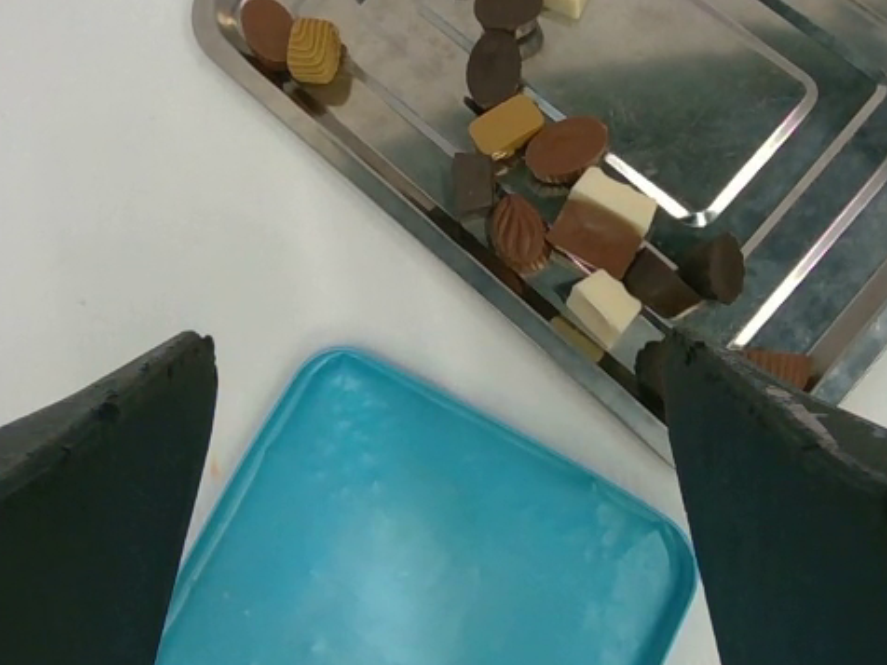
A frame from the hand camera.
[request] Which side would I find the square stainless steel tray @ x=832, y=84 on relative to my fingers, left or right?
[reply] Right.
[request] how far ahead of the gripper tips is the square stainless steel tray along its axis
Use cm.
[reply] Approximately 20.2 cm.
